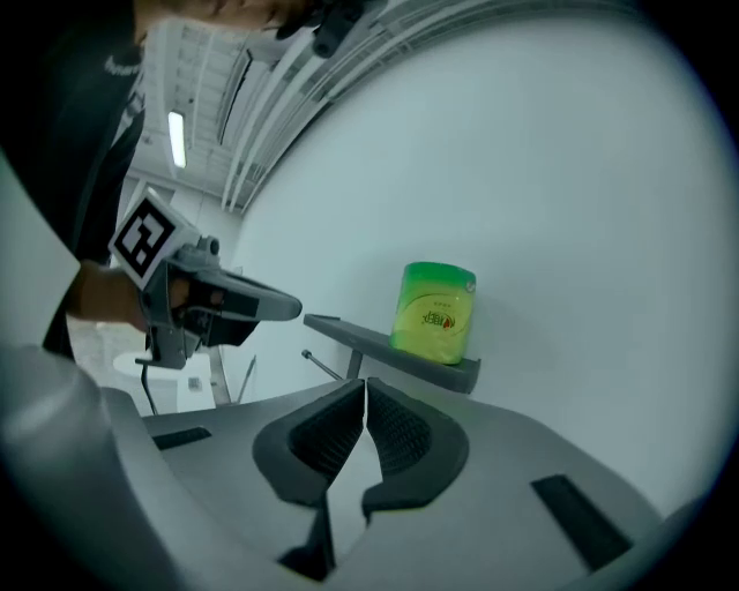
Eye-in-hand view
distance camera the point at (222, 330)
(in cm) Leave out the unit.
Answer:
15.9
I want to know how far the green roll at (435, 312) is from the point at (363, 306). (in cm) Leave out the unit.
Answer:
19.4
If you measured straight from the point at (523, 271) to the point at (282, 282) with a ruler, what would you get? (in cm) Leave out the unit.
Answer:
72.9
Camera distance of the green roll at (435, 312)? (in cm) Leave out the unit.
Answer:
16.5
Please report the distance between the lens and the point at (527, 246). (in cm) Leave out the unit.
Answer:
17.2
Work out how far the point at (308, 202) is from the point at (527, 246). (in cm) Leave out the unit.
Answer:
72.3
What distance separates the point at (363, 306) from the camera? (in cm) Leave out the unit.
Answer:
34.3
